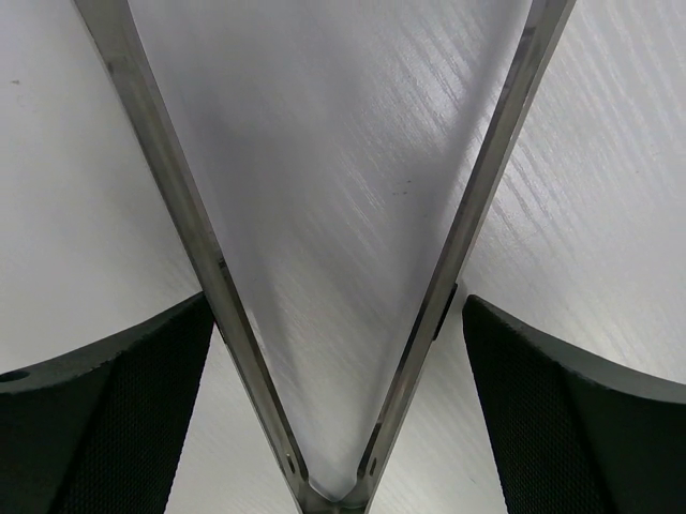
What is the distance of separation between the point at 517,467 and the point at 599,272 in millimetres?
78

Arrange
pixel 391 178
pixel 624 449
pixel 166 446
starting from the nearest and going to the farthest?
pixel 624 449 → pixel 166 446 → pixel 391 178

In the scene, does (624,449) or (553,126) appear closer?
(624,449)

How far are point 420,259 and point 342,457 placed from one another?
95mm

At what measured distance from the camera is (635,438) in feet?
0.21

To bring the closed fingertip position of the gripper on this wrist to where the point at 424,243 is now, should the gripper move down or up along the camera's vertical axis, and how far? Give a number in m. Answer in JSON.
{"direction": "up", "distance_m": 0.022}

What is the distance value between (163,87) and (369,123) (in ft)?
0.21

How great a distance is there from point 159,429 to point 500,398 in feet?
0.30

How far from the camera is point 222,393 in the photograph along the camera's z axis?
0.17 meters

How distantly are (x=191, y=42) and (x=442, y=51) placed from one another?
74 mm

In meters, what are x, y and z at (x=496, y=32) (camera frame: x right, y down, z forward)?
(0.044, -0.065, 0.120)

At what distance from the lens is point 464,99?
12.7cm

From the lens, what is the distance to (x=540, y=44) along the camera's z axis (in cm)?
12.1

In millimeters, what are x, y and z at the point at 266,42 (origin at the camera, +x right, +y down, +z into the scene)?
(-23, -63, 122)

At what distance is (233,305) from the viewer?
0.15 metres

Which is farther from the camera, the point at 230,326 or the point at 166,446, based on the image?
the point at 230,326

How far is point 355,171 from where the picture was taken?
13.5cm

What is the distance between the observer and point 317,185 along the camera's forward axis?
0.14 m

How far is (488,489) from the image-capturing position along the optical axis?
18.3 cm

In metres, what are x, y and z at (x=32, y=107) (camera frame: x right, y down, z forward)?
(-0.097, -0.047, 0.130)

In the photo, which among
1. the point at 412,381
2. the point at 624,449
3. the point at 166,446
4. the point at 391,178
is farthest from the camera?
the point at 412,381

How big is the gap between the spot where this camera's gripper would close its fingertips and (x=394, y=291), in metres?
0.02

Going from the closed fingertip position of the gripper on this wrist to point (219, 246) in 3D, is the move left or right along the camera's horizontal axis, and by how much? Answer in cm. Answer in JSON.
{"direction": "left", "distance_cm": 4.0}

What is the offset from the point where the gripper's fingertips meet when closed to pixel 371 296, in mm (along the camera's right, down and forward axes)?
(12, -4, 1)

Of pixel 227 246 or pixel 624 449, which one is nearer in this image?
pixel 624 449

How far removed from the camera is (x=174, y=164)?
135 mm

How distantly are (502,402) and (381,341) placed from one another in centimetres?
5.2
